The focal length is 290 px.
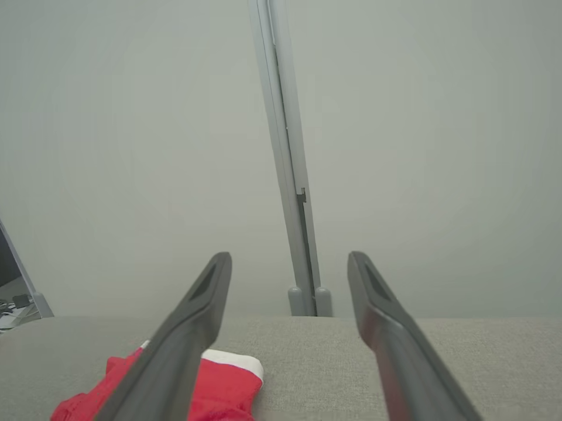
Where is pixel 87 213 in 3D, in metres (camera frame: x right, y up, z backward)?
(-0.557, -0.008, -0.831)

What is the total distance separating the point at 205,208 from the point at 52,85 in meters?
0.49

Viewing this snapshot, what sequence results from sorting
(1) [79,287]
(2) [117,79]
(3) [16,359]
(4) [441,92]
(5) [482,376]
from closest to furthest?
1. (5) [482,376]
2. (3) [16,359]
3. (4) [441,92]
4. (2) [117,79]
5. (1) [79,287]

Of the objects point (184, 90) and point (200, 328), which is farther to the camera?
point (184, 90)

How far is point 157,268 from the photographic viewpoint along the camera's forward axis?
2.721 feet

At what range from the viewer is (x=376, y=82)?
1.866 ft

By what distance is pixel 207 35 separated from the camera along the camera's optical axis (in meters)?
0.63

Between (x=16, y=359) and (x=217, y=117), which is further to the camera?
(x=217, y=117)

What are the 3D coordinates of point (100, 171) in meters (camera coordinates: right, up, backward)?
(-0.482, 0.103, -0.780)

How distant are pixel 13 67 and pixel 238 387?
970 millimetres

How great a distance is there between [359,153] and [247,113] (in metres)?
0.26

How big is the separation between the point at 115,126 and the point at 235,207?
14.17 inches

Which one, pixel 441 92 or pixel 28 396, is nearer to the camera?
pixel 28 396

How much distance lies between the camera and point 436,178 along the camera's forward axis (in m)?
0.58

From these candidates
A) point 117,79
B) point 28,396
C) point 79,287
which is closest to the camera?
point 28,396

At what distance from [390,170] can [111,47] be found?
0.68 metres

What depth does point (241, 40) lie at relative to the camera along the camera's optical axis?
0.61 metres

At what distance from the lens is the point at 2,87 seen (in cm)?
77.2

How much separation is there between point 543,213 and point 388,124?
0.35 m

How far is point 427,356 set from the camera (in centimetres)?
6.2

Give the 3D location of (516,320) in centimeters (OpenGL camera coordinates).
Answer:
(31.0, -14.4, -35.6)

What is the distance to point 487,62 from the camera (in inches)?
20.17

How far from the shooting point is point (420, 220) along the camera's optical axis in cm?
61.1
